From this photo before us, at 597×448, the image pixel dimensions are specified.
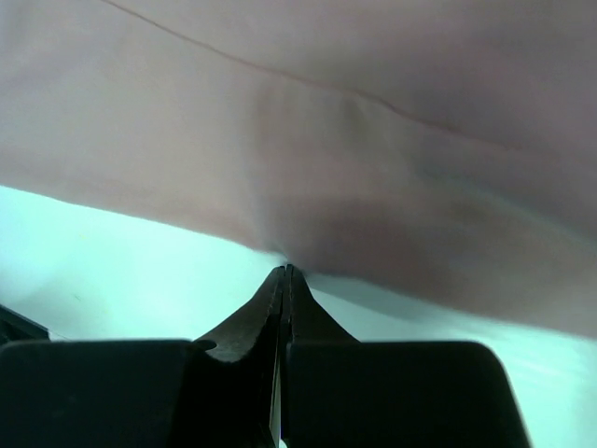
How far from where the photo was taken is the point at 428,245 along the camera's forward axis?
11.3 centimetres

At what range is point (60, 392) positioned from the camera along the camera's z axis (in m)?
0.03

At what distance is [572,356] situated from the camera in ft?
0.36

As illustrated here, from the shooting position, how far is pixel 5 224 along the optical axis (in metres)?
0.26

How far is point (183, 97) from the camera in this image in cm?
12.8

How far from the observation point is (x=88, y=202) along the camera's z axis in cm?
19.2

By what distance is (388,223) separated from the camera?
0.381 feet

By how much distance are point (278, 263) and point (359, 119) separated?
0.07m

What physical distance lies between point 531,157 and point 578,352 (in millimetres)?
64

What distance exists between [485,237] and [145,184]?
135 mm

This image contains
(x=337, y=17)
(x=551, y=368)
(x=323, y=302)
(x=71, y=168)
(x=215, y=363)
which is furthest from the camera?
(x=71, y=168)

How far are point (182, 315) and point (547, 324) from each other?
173mm

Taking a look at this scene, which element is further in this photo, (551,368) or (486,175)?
(551,368)

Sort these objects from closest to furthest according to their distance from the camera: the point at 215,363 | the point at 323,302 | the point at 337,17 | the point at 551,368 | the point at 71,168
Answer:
the point at 215,363 < the point at 337,17 < the point at 551,368 < the point at 323,302 < the point at 71,168

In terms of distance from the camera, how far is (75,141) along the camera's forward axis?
169 millimetres

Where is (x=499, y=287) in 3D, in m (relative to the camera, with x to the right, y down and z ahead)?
(0.060, 0.018, 0.110)

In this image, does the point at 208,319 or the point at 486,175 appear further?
the point at 208,319

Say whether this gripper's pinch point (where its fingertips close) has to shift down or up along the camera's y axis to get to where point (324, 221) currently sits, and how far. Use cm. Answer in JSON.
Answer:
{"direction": "up", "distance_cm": 2.1}

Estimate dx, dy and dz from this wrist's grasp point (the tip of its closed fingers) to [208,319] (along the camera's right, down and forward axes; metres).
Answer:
(-0.044, 0.030, 0.047)

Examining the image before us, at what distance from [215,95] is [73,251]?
170mm

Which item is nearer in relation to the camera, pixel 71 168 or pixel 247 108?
pixel 247 108

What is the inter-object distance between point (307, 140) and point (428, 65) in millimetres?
40

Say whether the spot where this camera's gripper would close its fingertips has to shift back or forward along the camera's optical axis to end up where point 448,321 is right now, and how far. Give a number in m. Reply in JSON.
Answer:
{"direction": "back", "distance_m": 0.024}

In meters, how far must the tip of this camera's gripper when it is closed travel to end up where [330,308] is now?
0.02

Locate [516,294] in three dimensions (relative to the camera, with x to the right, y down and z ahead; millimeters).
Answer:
(64, 20, 108)

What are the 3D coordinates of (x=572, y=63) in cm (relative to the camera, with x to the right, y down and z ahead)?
(5.7, -3.4, 7.6)

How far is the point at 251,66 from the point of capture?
0.360 feet
